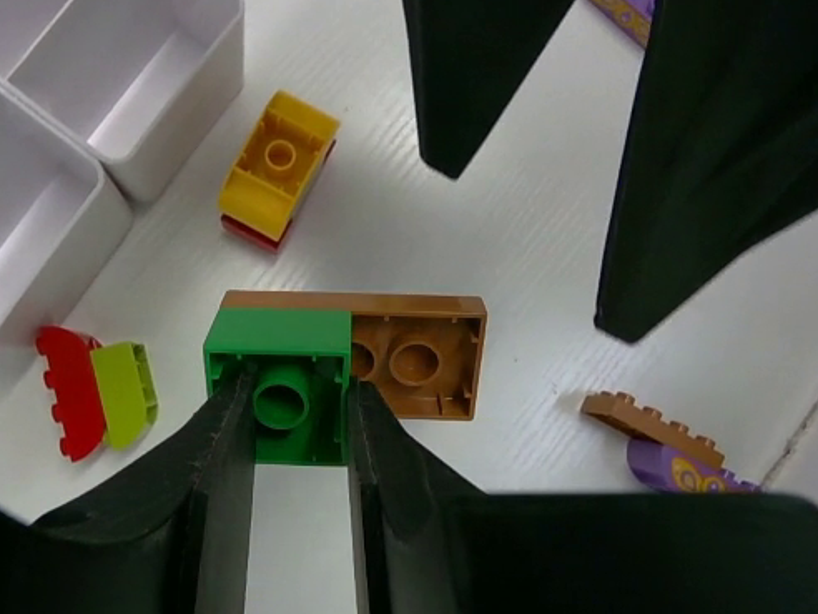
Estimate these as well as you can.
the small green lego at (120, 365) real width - 2.6 cm
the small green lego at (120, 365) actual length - 4.5 cm
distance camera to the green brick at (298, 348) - 13.7 cm
